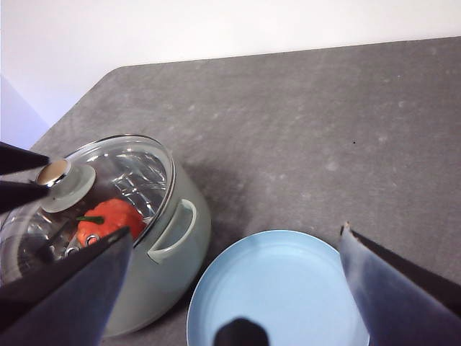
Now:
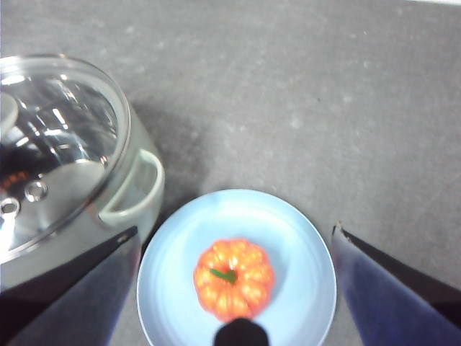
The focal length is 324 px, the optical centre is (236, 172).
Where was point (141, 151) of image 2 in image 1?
[182, 199]
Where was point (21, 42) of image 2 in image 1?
[113, 129]
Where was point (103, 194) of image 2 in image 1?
[151, 234]
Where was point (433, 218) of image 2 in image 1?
out of view
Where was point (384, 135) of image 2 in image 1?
[422, 168]
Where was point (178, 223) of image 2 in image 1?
[223, 263]
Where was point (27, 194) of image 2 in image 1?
hidden
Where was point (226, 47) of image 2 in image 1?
[268, 109]
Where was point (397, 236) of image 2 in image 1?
[442, 268]
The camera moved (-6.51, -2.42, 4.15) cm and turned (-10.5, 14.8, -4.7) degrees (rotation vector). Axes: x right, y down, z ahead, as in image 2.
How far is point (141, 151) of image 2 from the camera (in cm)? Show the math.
Match in image 1: (182, 199)
Lens distortion: small
Without the rotation = (182, 199) rotated by (10.5, -14.8, 4.7) degrees = (90, 130)
Shift in x = 90 − 141 = -51 px
Pixels from centre = 90 − 236 = -146 px
Depth = (focal length × move right − pixels from centre × move ahead) / shift = (324 × (-6.51) − (-146) × 4.15) / (-51) = (-2109.24 − (-605.9)) / (-51) = -1503.34 / (-51) = 29.5 cm
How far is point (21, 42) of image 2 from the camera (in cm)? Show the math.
Match in image 1: (113, 129)
Lens distortion: small
Without the rotation = (113, 129) rotated by (10.5, -14.8, 4.7) degrees = (2, 38)
Shift in x = 2 − 21 = -19 px
Pixels from centre = 2 − 236 = -234 px
Depth = (focal length × move right − pixels from centre × move ahead) / shift = (324 × (-6.51) − (-234) × 4.15) / (-19) = (-2109.24 − (-971.1)) / (-19) = -1138.14 / (-19) = 59.9 cm
